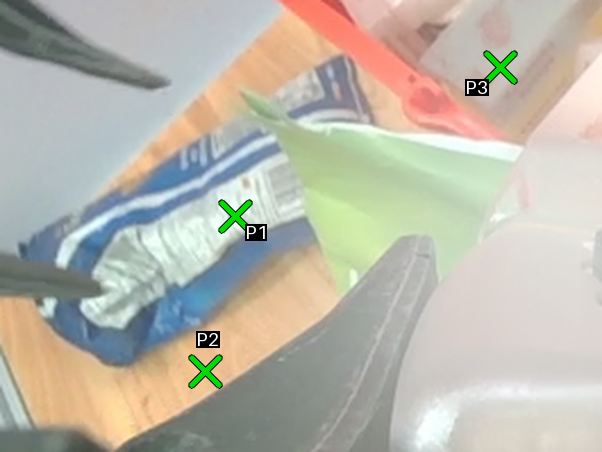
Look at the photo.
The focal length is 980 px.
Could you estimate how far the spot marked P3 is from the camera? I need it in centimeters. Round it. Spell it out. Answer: fifty-six centimetres
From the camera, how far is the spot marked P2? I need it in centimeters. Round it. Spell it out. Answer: seventy-six centimetres
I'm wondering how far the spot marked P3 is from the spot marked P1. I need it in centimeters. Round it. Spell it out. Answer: twenty-five centimetres
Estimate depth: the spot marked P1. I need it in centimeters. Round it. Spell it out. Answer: seventy-two centimetres
